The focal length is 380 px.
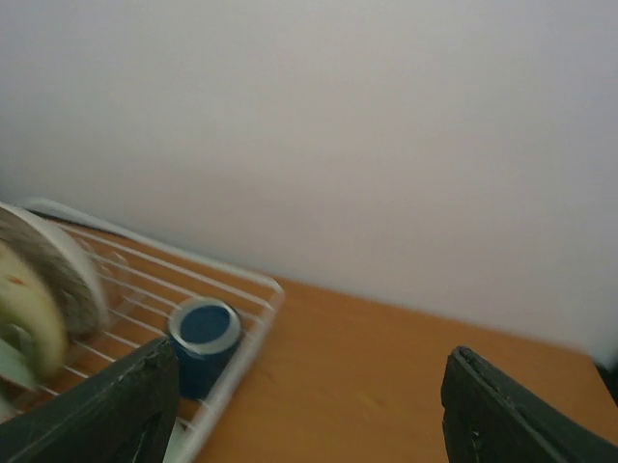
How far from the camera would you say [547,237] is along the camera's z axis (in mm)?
535

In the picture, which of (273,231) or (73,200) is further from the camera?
(73,200)

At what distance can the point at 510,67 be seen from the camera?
43.8 centimetres

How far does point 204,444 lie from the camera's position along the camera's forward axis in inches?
16.08

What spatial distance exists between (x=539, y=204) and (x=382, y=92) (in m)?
0.26

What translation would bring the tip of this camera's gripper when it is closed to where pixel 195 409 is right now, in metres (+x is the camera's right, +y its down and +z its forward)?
(-0.131, 0.174, 0.335)

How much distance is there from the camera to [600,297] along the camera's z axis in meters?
0.56

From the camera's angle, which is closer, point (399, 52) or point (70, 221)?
point (399, 52)

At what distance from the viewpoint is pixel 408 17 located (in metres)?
0.43

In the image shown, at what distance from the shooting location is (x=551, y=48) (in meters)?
0.42

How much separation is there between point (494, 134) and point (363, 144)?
168 millimetres

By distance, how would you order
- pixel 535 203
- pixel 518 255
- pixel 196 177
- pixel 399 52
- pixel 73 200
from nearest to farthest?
pixel 399 52, pixel 535 203, pixel 518 255, pixel 196 177, pixel 73 200

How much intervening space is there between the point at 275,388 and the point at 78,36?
22.11 inches

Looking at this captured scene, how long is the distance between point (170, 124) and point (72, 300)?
0.29 m

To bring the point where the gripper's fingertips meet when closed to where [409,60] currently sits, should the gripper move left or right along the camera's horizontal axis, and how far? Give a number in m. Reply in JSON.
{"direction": "right", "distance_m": 0.122}

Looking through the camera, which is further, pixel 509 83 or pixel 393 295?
pixel 393 295

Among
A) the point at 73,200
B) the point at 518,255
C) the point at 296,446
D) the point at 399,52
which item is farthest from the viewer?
the point at 73,200

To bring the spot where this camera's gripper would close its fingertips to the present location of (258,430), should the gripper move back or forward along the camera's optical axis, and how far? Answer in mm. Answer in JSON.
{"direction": "forward", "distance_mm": 335}

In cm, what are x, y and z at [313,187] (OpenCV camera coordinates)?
(0.7, -6.4, 57.3)

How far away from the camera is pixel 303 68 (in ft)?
1.60

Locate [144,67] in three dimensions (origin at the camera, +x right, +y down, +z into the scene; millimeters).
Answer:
(-235, -233, 536)

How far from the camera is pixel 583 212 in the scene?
506mm

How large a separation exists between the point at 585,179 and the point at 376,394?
0.39 meters

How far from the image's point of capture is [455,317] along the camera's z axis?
2.092 ft

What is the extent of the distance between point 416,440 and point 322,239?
30.9 centimetres

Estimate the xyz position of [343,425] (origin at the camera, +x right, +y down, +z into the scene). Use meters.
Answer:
(0.042, 0.235, 0.450)

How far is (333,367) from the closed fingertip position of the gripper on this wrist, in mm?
453
